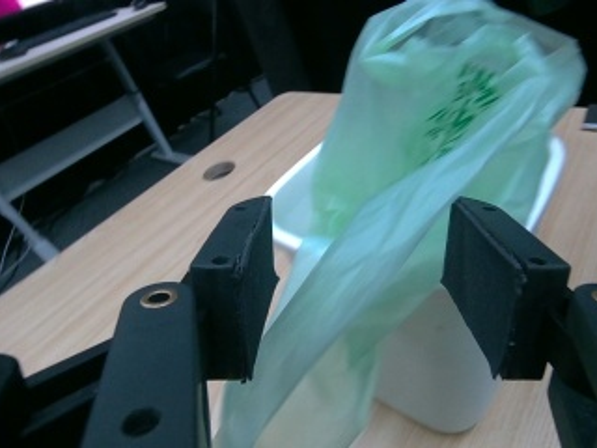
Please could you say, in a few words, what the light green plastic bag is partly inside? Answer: A white bin
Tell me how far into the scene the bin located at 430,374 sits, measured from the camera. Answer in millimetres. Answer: 197 mm
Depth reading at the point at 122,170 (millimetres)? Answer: 2341 mm
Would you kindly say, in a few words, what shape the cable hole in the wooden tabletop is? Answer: Round
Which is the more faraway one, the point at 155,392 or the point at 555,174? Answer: The point at 555,174
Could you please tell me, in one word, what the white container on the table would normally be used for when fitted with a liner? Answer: Trash
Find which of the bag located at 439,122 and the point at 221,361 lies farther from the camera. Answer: The bag located at 439,122
